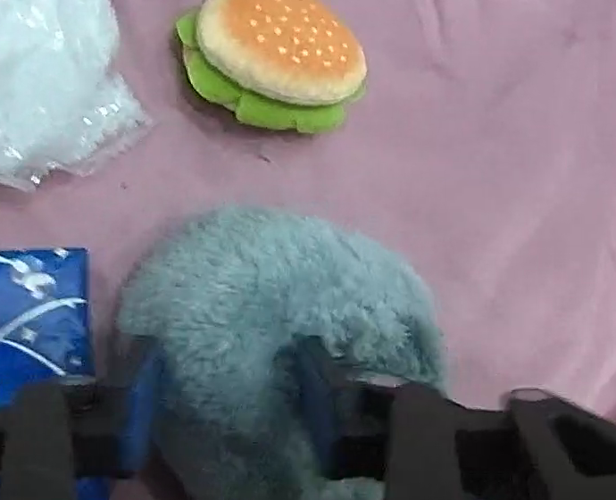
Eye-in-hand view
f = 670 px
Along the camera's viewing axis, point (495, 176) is 0.28 metres out.
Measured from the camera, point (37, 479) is 0.07 metres away.
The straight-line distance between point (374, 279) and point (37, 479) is 0.11 metres.
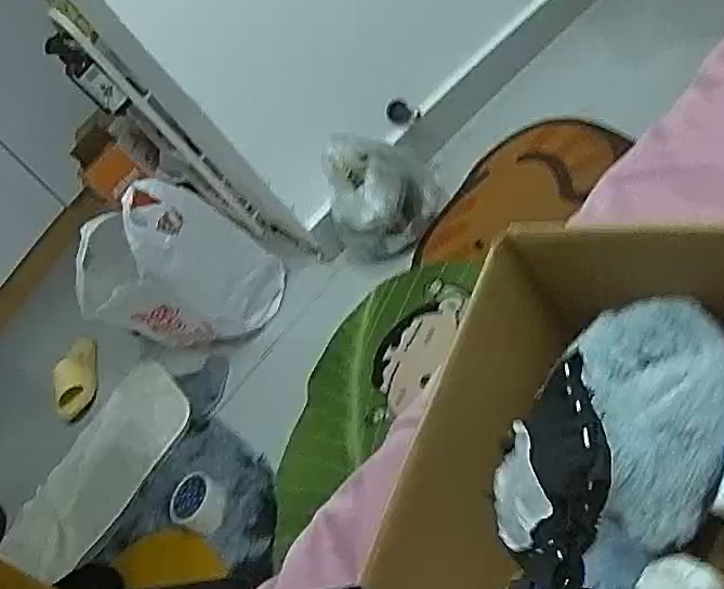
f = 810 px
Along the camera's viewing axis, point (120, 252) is 1.34 metres out.
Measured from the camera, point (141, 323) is 1.45 metres away.
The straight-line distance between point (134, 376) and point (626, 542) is 1.43 metres.
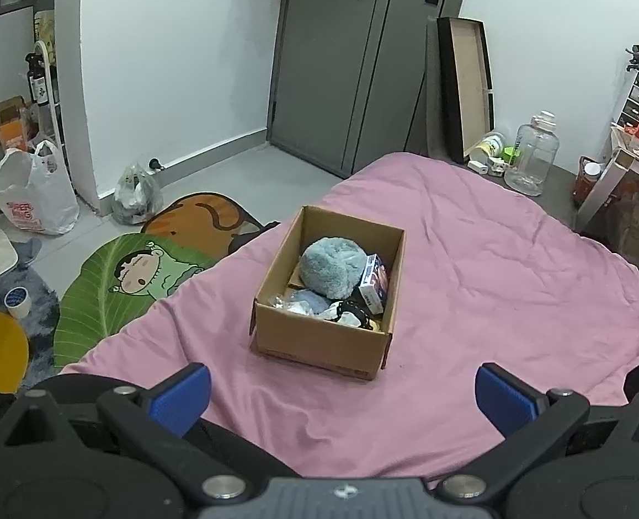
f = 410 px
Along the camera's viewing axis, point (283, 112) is 1.86 metres out.
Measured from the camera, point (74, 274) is 1.16 metres away.
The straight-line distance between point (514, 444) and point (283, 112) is 1.95 metres.
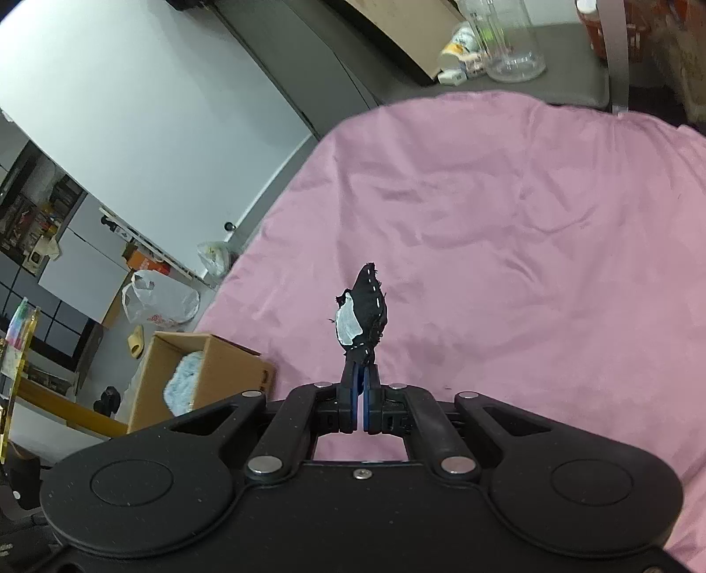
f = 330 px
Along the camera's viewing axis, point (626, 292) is 0.20 metres out.
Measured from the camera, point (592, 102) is 0.34 metres away.
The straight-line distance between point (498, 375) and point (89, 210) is 2.60 metres.
